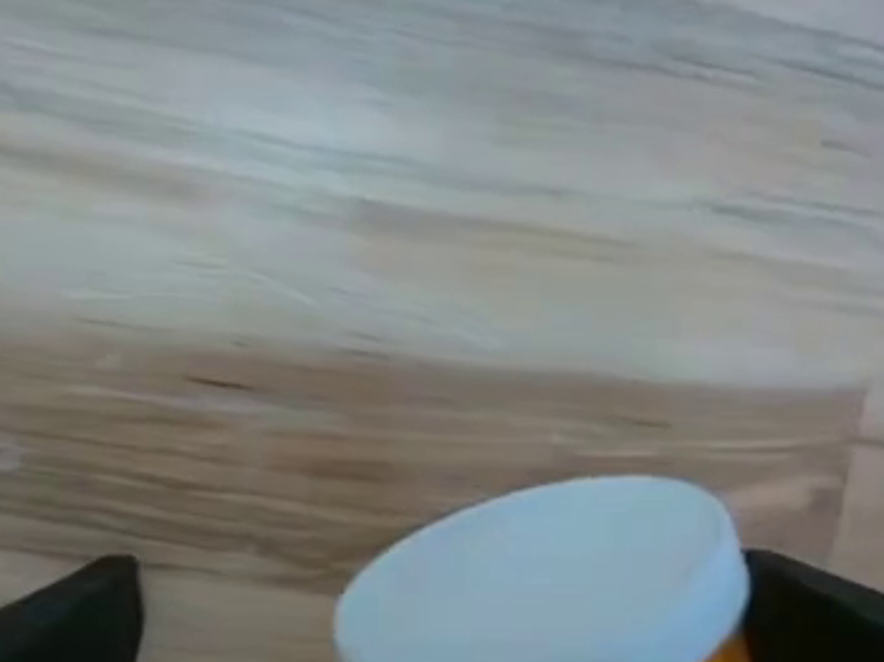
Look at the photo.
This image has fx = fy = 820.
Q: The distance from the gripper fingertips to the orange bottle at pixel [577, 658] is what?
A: 0.026 metres
